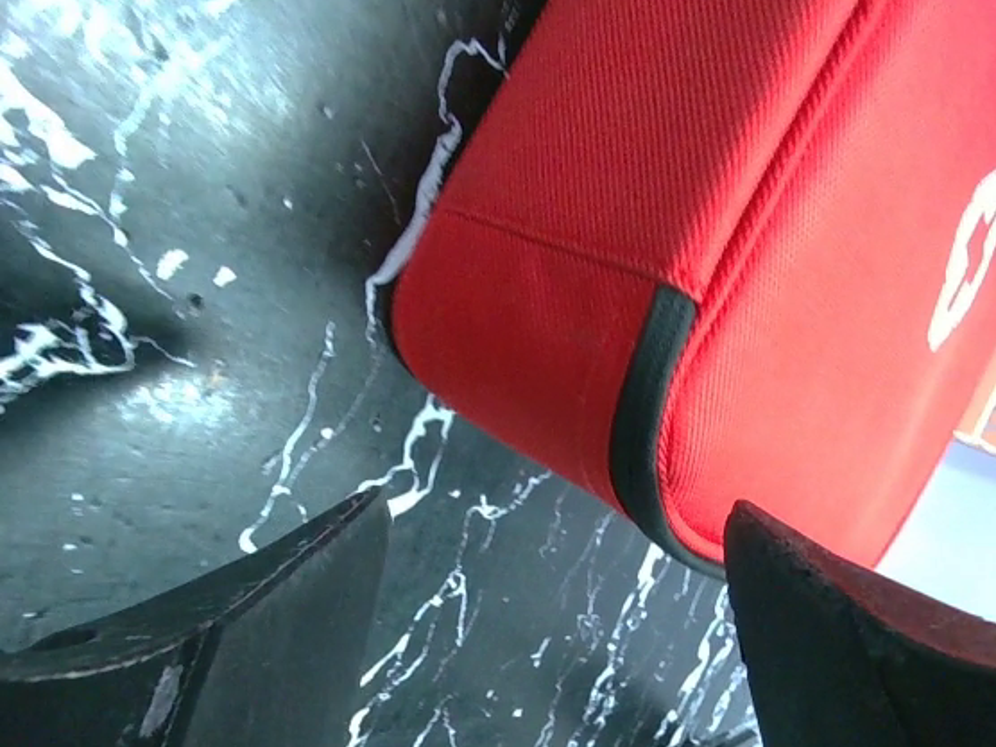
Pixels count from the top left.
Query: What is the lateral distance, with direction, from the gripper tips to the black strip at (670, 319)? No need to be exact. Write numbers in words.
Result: right one inch
